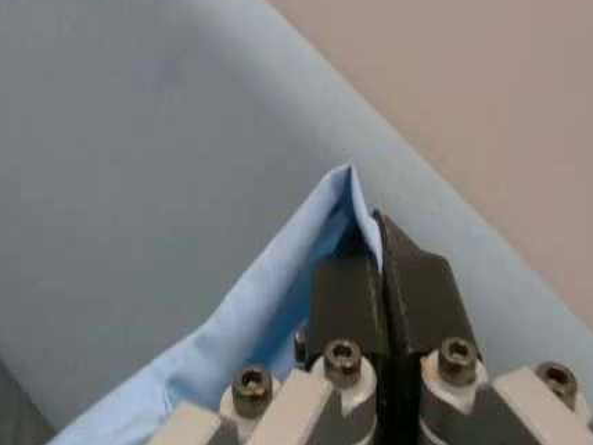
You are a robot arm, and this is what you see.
Query: Quick one: depth of the spot at (329,140) in cm?
Result: About 38.9cm from the camera.
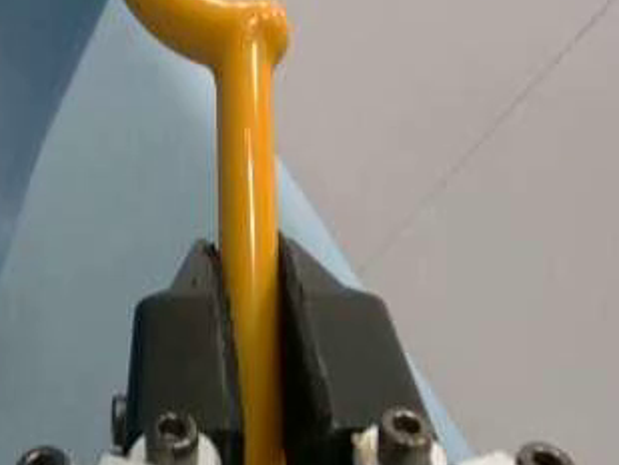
Query: Quick one: depth of the spot at (121,277) in cm?
Result: About 52.9cm from the camera.
